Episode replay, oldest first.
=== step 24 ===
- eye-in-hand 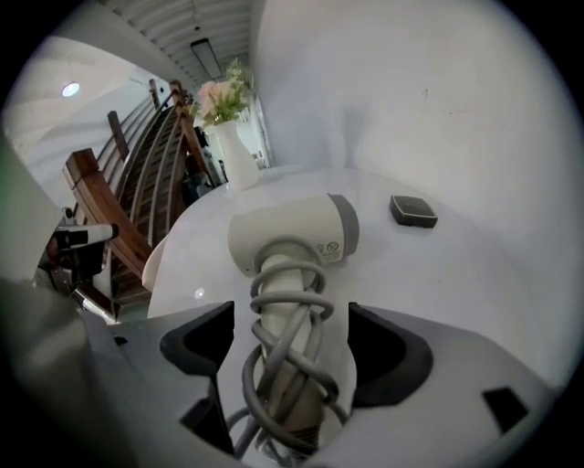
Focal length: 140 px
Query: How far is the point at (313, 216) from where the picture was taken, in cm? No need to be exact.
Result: 11
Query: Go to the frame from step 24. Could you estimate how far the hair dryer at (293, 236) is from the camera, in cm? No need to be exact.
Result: 10
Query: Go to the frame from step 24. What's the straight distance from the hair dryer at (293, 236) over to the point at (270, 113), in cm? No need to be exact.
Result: 199
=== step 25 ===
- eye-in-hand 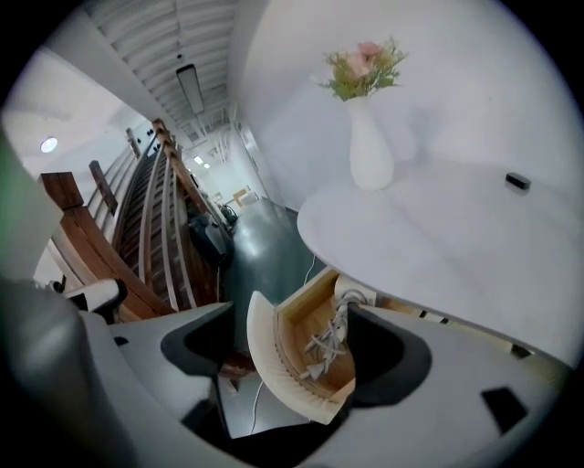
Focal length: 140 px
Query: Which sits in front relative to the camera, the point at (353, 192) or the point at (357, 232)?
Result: point at (357, 232)
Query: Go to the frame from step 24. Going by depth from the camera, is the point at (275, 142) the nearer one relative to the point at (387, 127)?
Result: No
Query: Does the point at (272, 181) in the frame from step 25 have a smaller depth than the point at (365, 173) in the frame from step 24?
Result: No
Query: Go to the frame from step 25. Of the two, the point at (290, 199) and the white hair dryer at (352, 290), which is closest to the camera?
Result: white hair dryer at (352, 290)
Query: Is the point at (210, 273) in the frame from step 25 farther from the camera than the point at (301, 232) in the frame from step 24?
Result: Yes
